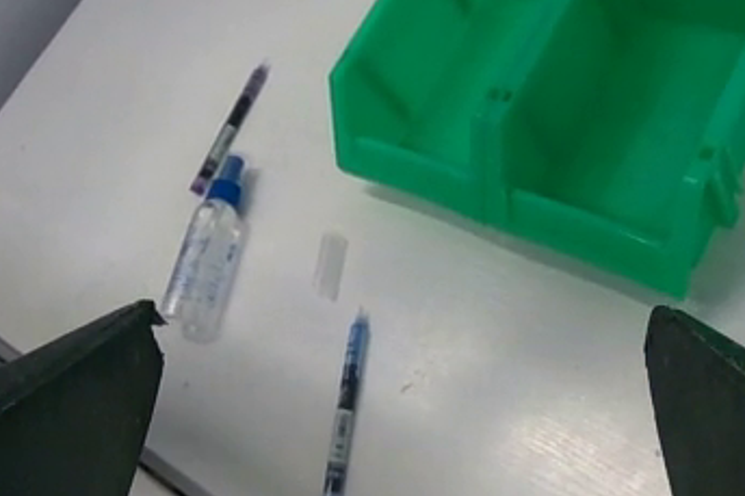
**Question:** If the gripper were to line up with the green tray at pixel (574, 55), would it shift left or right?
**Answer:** right

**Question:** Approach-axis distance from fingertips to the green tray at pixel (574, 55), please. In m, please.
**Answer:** 0.297 meters

